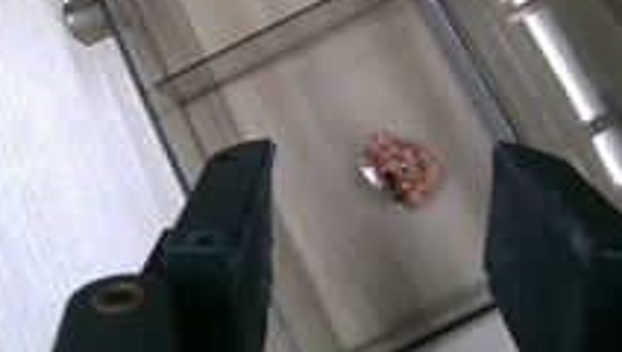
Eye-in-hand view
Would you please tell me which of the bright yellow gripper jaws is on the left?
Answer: The gripper jaws are actually dark, nearly black, rather than bright yellow.
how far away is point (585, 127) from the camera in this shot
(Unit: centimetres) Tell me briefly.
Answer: It's about 15.3 cm away.
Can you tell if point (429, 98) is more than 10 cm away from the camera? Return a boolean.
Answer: True
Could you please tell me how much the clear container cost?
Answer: Sorry, I can't tell from the photo.
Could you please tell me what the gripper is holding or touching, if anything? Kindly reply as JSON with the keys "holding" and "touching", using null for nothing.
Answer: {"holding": null, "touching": null}
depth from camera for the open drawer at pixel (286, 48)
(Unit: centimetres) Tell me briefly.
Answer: 15.8 cm.
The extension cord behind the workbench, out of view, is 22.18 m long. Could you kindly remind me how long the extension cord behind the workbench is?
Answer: It is 22.18 m long.
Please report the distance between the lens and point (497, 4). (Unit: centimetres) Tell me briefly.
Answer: I'd estimate 15.8 cm.
